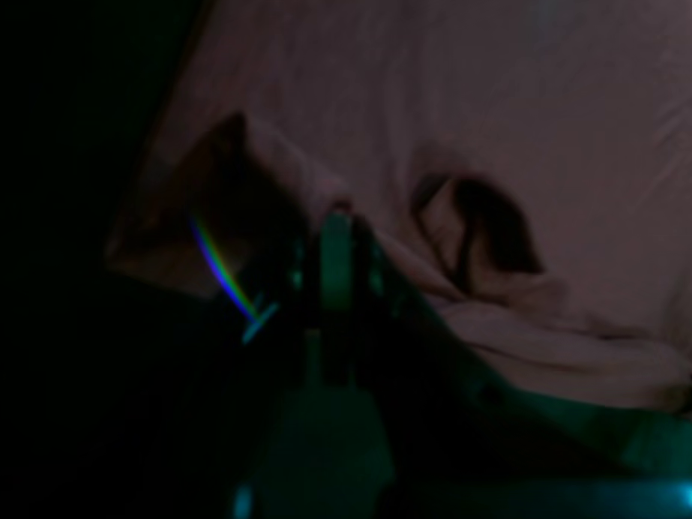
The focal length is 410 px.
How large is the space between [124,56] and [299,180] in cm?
6.8

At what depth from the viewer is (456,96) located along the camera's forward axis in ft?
0.662

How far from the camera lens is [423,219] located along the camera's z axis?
0.200 metres

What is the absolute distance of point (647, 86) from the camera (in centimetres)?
31.6

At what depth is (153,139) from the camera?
0.413 ft

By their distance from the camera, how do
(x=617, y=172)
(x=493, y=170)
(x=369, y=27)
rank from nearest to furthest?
(x=369, y=27) → (x=493, y=170) → (x=617, y=172)

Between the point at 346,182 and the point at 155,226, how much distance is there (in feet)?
0.254

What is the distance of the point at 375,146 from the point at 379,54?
37 millimetres

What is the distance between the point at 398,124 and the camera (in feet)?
0.601

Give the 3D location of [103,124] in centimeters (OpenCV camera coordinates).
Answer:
(-7.2, -4.0, 11.7)

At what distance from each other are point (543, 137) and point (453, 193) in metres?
0.084

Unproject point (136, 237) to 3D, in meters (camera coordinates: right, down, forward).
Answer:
(-0.067, -0.007, 0.127)

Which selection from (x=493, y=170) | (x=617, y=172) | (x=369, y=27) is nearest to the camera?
(x=369, y=27)

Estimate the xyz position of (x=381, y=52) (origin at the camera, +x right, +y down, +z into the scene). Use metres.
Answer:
(0.015, -0.086, 0.171)

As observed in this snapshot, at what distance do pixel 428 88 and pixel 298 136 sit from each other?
7.3 cm

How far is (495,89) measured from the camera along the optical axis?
0.217 m

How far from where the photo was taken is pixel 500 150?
227 millimetres

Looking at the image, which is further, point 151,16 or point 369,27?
point 369,27

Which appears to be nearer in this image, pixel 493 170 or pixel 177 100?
pixel 177 100

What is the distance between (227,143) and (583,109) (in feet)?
0.785

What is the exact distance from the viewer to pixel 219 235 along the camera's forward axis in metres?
0.142

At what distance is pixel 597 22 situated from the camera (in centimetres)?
26.4

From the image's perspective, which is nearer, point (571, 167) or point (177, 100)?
point (177, 100)
